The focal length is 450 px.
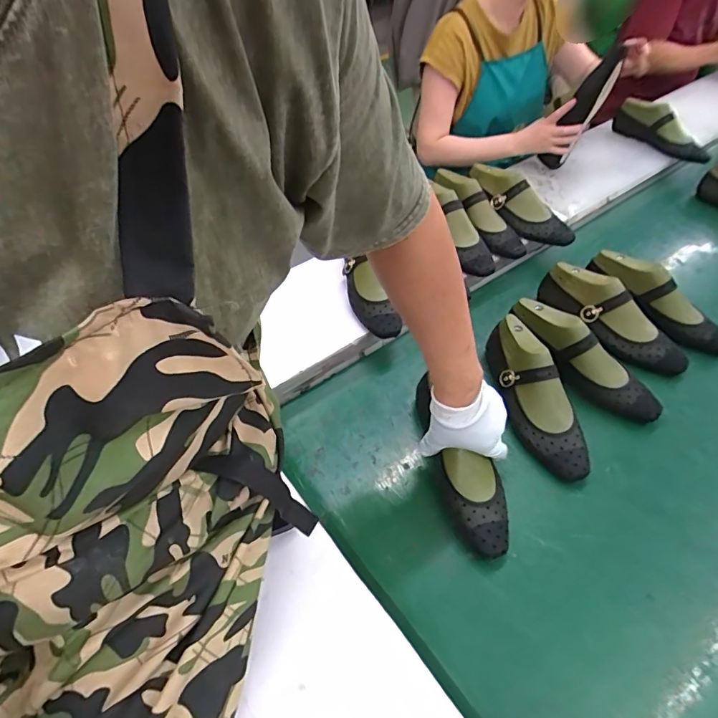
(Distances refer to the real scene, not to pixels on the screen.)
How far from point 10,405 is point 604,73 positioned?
137.6cm

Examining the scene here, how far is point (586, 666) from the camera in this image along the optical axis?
20.01 inches

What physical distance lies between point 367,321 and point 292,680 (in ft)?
1.729

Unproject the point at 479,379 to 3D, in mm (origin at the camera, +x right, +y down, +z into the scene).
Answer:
(150, 26, 559)

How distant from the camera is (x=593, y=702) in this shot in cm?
48.3

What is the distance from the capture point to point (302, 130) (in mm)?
240

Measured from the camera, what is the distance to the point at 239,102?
210 millimetres

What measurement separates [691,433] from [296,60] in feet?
2.615

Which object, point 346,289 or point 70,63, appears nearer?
point 70,63

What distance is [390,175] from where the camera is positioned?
1.165 feet

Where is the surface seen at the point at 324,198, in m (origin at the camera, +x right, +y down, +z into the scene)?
(-0.022, -0.103, 0.286)

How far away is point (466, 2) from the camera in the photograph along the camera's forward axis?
1.184 m

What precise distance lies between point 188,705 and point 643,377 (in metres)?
0.803

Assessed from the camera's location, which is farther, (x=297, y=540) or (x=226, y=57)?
(x=297, y=540)

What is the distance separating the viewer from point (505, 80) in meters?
1.237

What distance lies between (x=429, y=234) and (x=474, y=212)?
0.565 metres

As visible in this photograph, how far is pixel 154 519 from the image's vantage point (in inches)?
14.49

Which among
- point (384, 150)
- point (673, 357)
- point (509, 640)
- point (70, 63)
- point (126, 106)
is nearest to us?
point (70, 63)

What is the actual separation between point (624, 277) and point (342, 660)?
815 mm

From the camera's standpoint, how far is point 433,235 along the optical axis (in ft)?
1.508

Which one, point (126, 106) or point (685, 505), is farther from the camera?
point (685, 505)

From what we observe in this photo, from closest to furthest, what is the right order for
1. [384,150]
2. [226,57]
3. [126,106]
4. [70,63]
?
[70,63]
[126,106]
[226,57]
[384,150]

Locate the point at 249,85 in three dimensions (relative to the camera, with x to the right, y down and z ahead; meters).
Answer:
(-0.051, -0.127, 0.208)
